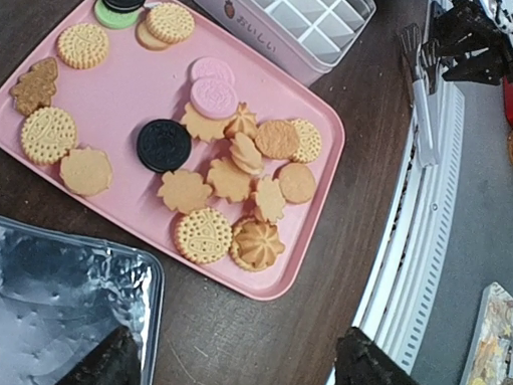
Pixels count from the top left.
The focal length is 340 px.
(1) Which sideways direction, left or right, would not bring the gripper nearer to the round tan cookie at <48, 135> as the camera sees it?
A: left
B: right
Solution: B
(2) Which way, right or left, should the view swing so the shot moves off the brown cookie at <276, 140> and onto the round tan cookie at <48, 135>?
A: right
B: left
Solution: B
